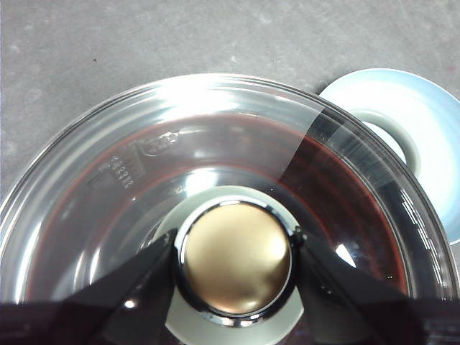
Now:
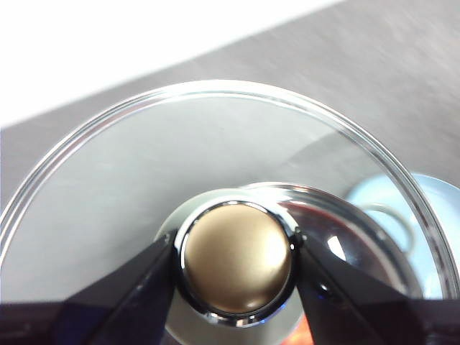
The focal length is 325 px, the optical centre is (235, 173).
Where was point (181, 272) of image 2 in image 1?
on the gripper
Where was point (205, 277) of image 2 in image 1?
moved
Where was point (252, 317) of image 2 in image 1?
moved
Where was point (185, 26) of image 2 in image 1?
out of view
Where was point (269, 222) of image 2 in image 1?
moved
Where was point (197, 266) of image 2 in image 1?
moved
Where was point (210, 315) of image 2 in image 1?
moved
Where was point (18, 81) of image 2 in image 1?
out of view
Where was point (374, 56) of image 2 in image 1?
out of view
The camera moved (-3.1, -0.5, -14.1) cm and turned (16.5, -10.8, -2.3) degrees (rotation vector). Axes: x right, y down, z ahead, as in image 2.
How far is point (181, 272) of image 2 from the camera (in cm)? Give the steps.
Same point in image 1: it moves with the camera, so can't triangulate
Depth ≈ 10.6 cm
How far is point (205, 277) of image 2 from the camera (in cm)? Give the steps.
Same point in image 1: it moved, so can't triangulate
Depth ≈ 10.4 cm
